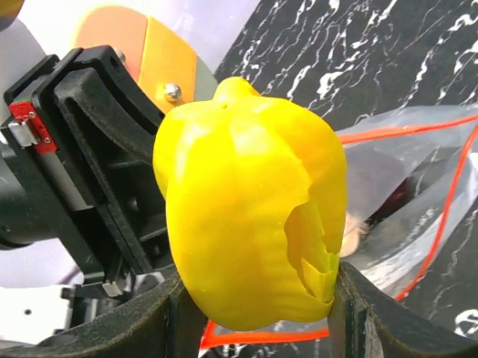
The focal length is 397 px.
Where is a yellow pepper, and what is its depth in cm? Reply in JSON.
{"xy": [245, 190], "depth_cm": 9.6}
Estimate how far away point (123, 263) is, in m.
0.194
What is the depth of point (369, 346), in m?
0.077
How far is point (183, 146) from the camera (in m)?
0.094
